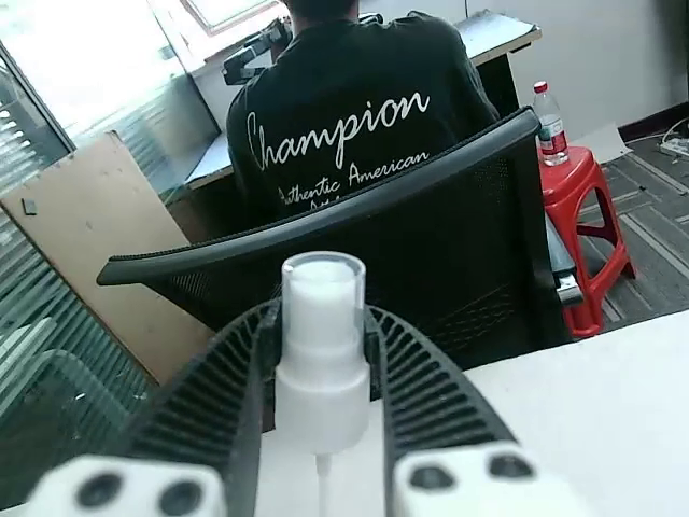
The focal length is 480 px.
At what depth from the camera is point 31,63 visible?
1166 millimetres

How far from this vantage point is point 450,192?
0.52m

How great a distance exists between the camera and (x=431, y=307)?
65.5cm

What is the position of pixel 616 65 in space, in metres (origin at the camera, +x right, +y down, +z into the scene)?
(1.097, -0.810, 2.033)

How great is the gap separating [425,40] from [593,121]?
67.50 inches

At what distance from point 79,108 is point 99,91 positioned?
147 millimetres

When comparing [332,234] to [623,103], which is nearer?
[332,234]

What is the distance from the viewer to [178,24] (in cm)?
209.1

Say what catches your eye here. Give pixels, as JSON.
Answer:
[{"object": "black mesh chair", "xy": [452, 226]}]

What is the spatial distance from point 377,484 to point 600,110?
2.16 metres

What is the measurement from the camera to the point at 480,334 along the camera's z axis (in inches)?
27.75

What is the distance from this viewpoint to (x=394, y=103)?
741 millimetres

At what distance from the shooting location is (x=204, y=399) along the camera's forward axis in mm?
98

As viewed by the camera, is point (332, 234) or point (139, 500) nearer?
point (139, 500)

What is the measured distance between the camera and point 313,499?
0.46 metres

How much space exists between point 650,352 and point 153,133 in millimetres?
1643

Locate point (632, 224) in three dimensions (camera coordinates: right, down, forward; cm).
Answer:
(104.6, -13.0, 182.9)

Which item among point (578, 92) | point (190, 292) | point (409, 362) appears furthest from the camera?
point (578, 92)
